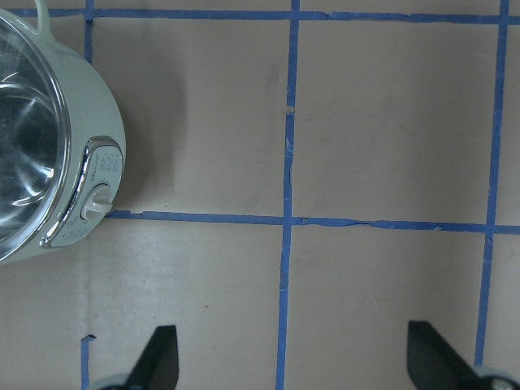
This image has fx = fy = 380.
Moving forward 0.1 m along where it's aimed, does the hand stay short of the lid? Reply YES or NO.
Answer:
YES.
How far do you have to raise or lower the gripper, in its own frame, to point straight at the lid, in metres? Tell me briefly.
Answer:
Around 0.123 m up, I think.
Find the left/right offset of the lid relative to the tips of the gripper. Measure in metres. Tell me briefly.
Answer:
Probably 0.261 m to the left.
